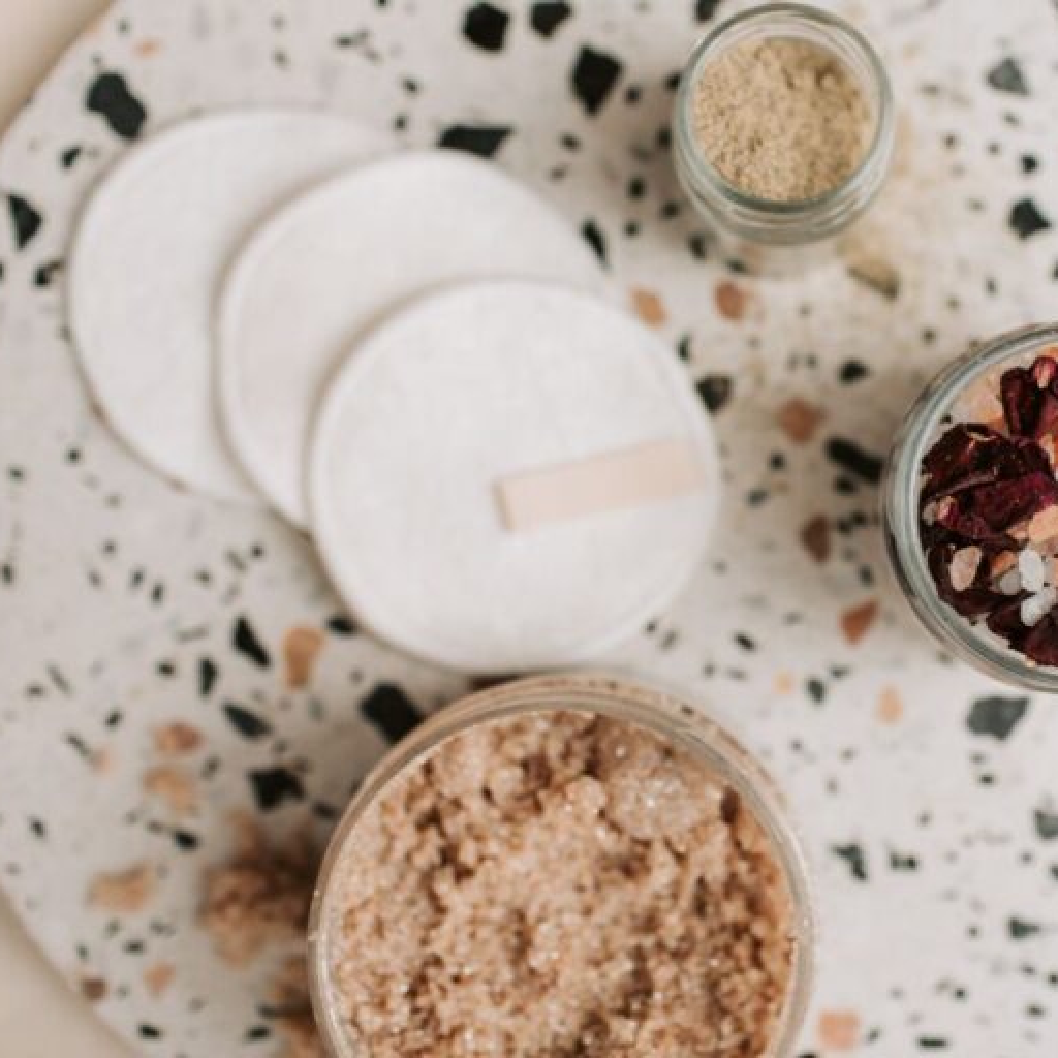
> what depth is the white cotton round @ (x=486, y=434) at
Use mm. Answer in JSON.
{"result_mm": 436}
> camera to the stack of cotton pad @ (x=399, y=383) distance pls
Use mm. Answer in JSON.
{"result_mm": 433}
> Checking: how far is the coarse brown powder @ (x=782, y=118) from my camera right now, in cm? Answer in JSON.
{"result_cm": 41.1}
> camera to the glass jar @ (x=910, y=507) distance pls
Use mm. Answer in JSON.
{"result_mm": 397}
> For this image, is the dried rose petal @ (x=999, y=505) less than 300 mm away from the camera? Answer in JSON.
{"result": false}
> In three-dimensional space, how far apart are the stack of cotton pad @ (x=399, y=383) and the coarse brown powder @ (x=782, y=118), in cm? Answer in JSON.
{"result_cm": 9.1}
